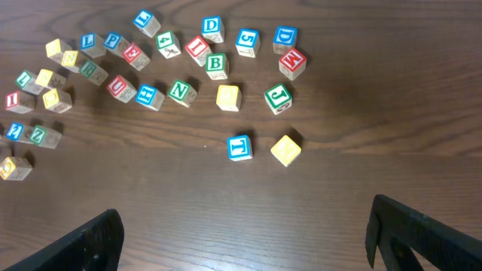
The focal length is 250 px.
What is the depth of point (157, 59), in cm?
43.9
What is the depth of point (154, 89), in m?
0.391
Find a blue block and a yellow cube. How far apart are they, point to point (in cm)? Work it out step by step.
Blue block: at (239, 151), depth ≈ 34.1 cm
Yellow cube: at (228, 101), depth ≈ 36.2 cm
Difference in the image plane ≈ 7.5 cm
Depth difference = 36.2 − 34.1 = 2.1 cm
Total distance = √(difference in the image plane² + depth difference²) = √(7.5² + 2.1²) = 7.8 cm
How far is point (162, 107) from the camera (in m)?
0.416
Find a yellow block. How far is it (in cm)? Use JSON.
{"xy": [50, 96], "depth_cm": 43.0}
